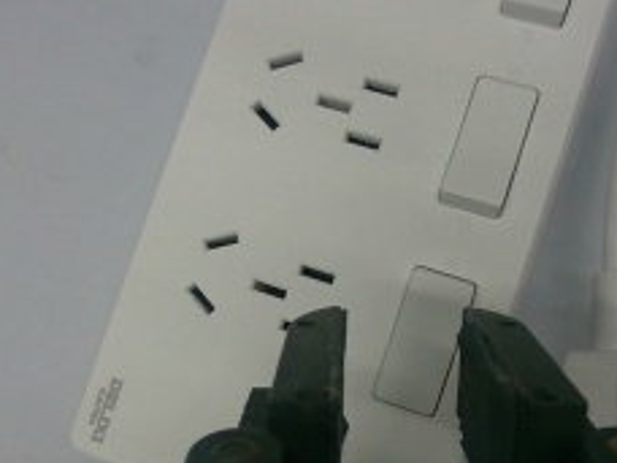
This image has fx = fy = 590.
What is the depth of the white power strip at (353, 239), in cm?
13.2
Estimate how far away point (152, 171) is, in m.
0.164
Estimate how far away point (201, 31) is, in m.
0.166
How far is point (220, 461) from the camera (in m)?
0.068
